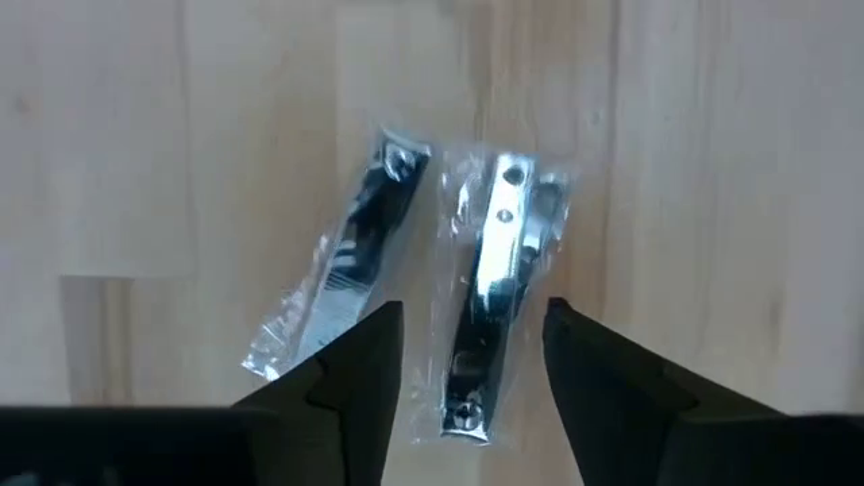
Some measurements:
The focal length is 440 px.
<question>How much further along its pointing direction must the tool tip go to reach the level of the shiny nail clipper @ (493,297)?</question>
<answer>Looks like 16 mm.</answer>
